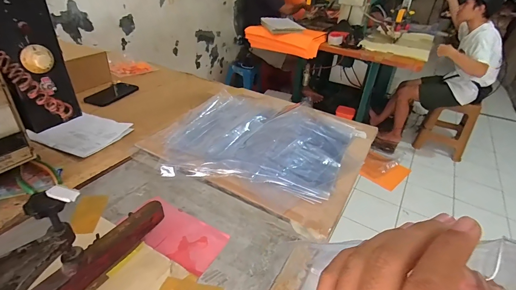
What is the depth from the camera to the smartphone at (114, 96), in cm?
85.9
